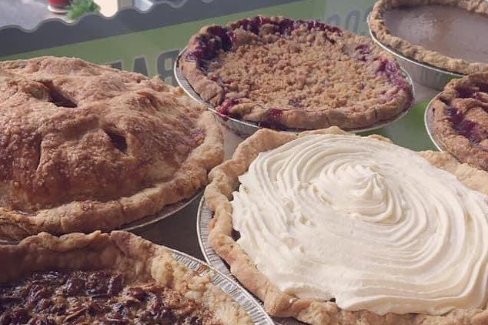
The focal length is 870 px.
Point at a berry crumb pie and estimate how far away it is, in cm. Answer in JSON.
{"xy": [294, 73], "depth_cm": 89.1}
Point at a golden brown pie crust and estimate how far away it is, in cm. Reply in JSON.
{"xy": [369, 319], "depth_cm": 59.6}
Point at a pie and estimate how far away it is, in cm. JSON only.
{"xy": [369, 236], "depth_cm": 65.0}
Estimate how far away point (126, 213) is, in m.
0.66
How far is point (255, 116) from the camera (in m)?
0.79
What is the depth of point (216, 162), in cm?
72.6
